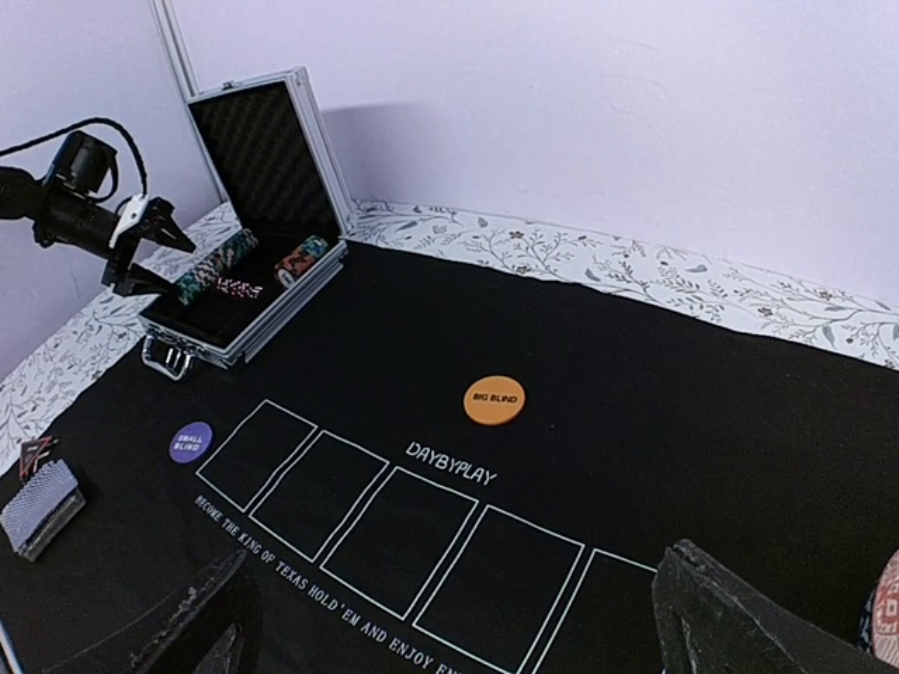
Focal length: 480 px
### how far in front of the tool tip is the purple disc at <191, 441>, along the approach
24.5 centimeters

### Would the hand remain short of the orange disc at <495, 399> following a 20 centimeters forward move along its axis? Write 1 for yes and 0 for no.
1

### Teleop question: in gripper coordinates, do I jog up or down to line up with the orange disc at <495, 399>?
down

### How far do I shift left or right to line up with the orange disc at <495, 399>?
3.4 centimeters to the right

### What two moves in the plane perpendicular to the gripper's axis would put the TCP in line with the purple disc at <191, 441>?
23.7 centimeters to the left / 16.5 centimeters down

